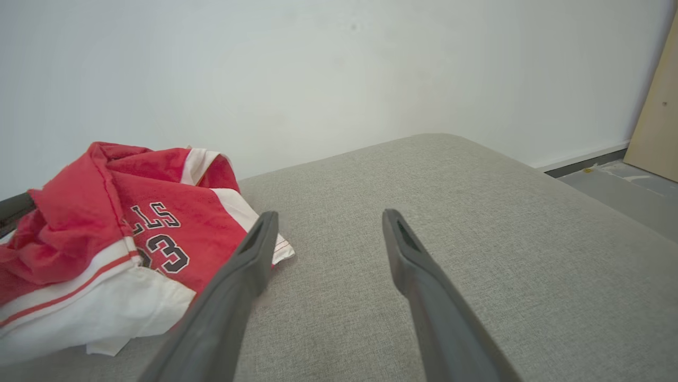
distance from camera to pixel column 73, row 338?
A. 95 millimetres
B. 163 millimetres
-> B.
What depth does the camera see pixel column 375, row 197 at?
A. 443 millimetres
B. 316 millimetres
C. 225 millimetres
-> B.
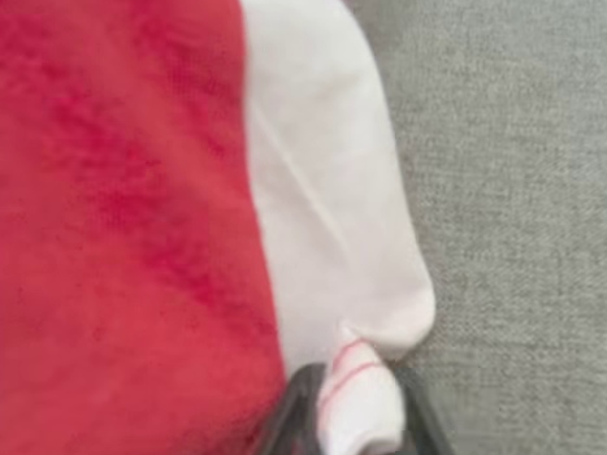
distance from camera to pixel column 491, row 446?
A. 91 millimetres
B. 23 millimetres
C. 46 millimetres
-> A.
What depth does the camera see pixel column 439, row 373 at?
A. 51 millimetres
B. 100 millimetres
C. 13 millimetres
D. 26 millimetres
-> B.
